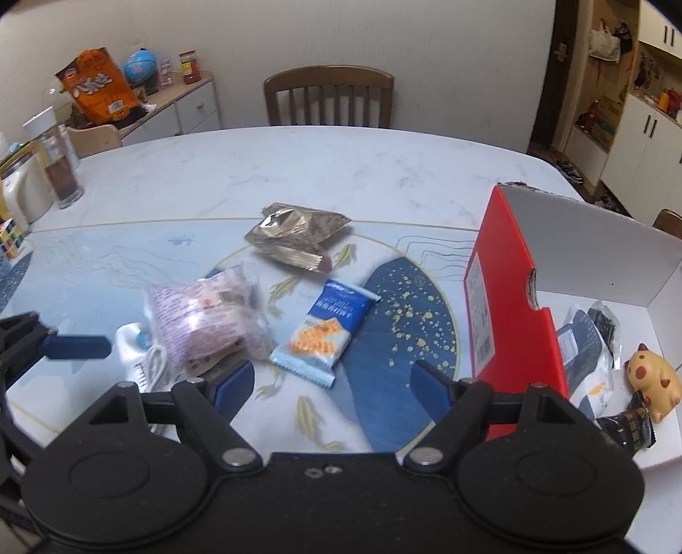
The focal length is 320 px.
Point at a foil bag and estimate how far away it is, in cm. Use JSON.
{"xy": [293, 239], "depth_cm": 27.6}
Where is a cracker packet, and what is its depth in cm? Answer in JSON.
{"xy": [324, 332], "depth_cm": 24.0}
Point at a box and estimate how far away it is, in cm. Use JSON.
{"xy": [507, 307], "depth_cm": 17.9}
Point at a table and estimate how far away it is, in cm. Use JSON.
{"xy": [297, 171], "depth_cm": 43.2}
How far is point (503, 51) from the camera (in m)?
0.776
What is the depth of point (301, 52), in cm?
90.0
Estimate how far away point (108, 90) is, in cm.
51.7
